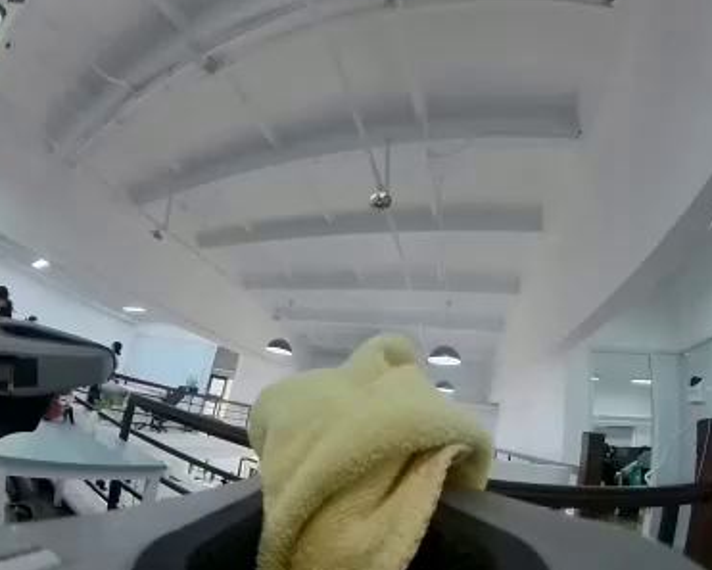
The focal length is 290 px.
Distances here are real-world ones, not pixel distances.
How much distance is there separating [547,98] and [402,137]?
1.305 meters

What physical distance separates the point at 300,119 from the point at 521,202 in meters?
2.609

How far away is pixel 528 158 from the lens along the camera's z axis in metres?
2.612

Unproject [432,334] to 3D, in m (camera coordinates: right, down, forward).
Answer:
(1.629, 1.030, 5.935)

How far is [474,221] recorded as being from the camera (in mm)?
3541

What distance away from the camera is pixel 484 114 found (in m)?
2.310

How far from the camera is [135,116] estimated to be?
2.479 m

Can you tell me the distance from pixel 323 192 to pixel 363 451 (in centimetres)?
380.2

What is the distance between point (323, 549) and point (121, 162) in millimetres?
4593

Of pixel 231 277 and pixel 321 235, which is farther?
pixel 231 277

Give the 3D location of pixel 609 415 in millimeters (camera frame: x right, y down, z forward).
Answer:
(3157, 1486, 2676)

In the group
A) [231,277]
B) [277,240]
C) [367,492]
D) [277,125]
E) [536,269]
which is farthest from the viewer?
[231,277]

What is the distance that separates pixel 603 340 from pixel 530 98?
2833 millimetres

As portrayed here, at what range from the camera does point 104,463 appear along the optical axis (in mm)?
793

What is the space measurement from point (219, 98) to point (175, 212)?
90.22 inches

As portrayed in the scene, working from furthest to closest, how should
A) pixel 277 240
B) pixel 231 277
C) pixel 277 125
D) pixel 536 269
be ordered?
pixel 231 277 > pixel 277 240 > pixel 536 269 > pixel 277 125

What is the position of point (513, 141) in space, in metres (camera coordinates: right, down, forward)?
(1.339, -1.266, 2.251)

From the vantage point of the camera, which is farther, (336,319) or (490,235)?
(336,319)

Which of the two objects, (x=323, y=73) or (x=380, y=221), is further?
(x=380, y=221)

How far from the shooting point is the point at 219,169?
3207 mm

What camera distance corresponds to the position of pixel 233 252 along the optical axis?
16.094 ft

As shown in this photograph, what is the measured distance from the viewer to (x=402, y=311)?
5.759 metres

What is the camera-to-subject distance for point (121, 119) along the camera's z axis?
248.5cm
